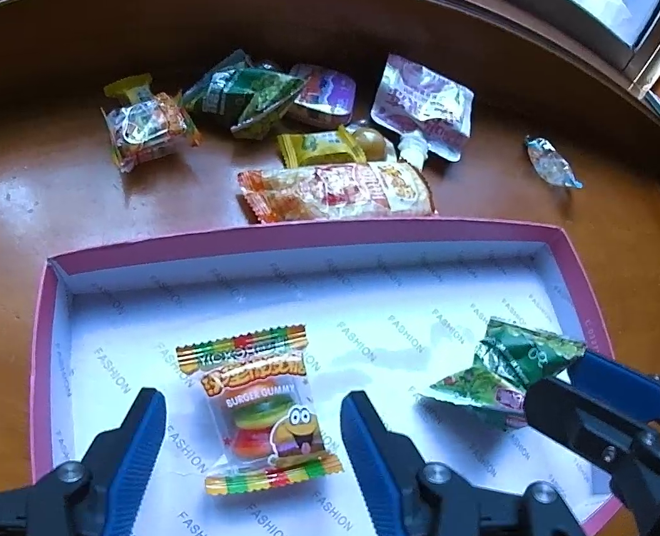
Q: distance between the spot at pixel (443, 237) and the spot at pixel (161, 353)? (Unit: centimetres) Roughly is fine.
Answer:
16
How far does the spot at pixel (162, 467) lie from the point of view of this shot? (Unit: centimetres) Roughly is fine.
Answer:
14
how far behind the spot at pixel (161, 353), depth-wise, is the spot at pixel (565, 307)? (Unit: centimetres) Roughly is fine.
Answer:
7
the spot at pixel (384, 355) further than 10 centimeters from cam
(Y/N)
Answer:
Y
Is the spot at pixel (169, 465) set back farther from the camera than the spot at pixel (48, 73)? (Y/N)
Answer:
N
What is the distance between the camera and the spot at pixel (443, 237)? (Unit: centimetres) Roughly is fine.
Answer:
21
How much distance lies between the spot at pixel (162, 467) and the spot at pixel (48, 73), point to point? (Unit: centimetres) Roughly is fine.
Answer:
29
